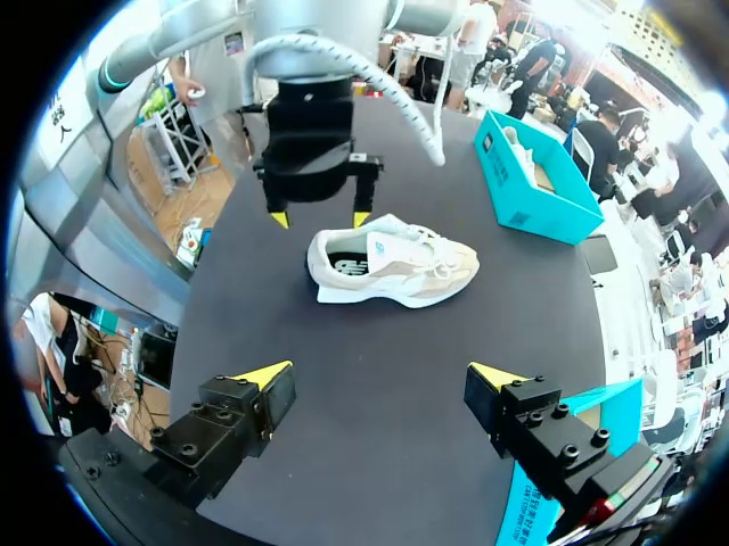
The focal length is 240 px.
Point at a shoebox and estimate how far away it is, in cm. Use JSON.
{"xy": [558, 209], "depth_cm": 42.3}
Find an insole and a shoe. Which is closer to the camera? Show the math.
Insole: pixel (347, 262), depth ≈ 37.7 cm
Shoe: pixel (395, 261), depth ≈ 32.6 cm
Depths: 32.6 < 37.7
Closer to the camera: shoe
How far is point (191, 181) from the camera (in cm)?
140.7
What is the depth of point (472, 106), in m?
2.11
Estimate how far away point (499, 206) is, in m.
0.51
